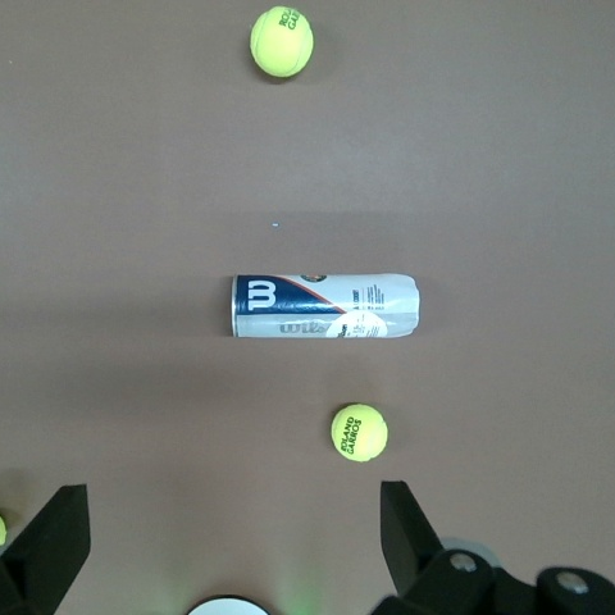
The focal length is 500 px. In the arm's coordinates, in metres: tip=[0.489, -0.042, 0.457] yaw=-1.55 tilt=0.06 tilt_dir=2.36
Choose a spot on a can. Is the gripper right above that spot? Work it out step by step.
Can: at (272, 306)
Where the gripper would land: (270, 307)
Gap right in the picture ≈ 0.002 m
Gap up in the picture ≈ 0.001 m
Picture right, in the arm's axes = (cos(yaw), sin(yaw)) = (cos(-1.55), sin(-1.55)) = (0.021, -1.000)
Picture up, in the arm's axes = (-sin(yaw), cos(yaw)) = (1.000, 0.021)
Move = gap right · picture right + gap up · picture up = 0.002 · (0.021, -1.000) + 0.001 · (1.000, 0.021) = (0.001, -0.002) m
New position = tip + move = (0.489, -0.042) + (0.001, -0.002) = (0.490, -0.044) m
Distance to move = √(0.001² + (-0.002)²) = 0.002 m
Lined up (within 0.02 m)? 0.002 < 0.02, so yes
